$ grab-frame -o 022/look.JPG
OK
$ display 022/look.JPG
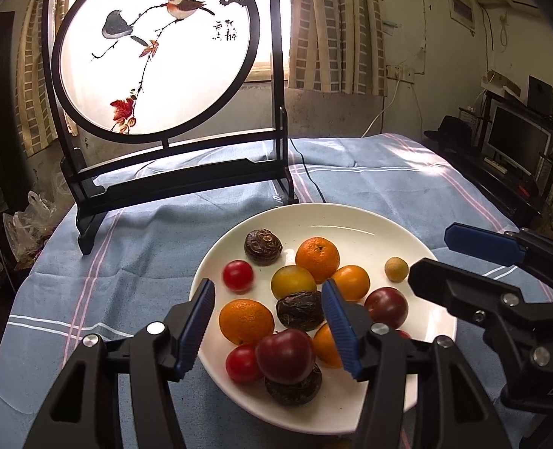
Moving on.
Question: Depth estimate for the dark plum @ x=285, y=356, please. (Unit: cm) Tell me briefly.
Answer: It's roughly 12.1 cm from the lens.

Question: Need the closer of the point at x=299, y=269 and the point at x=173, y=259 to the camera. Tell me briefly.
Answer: The point at x=299, y=269 is closer.

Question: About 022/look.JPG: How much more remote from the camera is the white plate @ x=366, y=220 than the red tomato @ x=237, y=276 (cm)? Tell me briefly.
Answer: About 6.5 cm.

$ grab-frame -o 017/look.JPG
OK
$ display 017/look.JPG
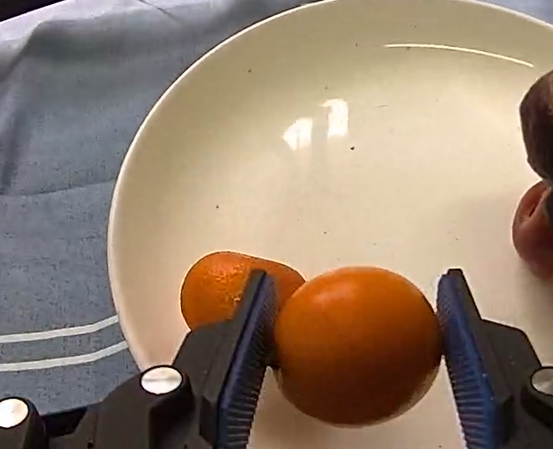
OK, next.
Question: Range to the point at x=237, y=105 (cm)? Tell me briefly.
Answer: About 24.1 cm from the camera.

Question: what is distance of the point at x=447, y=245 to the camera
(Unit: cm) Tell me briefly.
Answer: Looks like 20.4 cm.

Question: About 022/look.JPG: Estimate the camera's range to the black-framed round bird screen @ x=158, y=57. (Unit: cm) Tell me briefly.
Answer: 21.6 cm from the camera.

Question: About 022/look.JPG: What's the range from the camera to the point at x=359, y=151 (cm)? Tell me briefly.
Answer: About 51.6 cm.

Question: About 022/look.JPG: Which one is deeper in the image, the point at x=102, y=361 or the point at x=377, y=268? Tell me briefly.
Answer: The point at x=377, y=268 is farther.

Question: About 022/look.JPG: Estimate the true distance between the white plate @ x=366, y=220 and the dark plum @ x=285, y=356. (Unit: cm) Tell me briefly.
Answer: Close to 20.8 cm.

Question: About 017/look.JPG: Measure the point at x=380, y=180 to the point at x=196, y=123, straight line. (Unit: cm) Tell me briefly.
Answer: Just about 8.8 cm.

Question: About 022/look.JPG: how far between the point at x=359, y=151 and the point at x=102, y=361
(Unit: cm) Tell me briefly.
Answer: Approximately 57.6 cm.

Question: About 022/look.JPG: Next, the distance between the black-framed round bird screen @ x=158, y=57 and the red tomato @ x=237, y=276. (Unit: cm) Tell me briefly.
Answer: About 29.3 cm apart.

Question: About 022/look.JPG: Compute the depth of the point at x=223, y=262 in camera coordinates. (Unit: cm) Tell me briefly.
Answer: I'd estimate 23.4 cm.

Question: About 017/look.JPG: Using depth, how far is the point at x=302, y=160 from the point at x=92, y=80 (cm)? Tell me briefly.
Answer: approx 14.8 cm

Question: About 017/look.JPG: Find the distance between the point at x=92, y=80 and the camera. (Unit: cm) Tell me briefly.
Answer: The point at x=92, y=80 sits about 29.1 cm away.

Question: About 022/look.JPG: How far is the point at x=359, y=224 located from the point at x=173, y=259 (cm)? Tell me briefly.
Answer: Best guess: 23.9 cm.

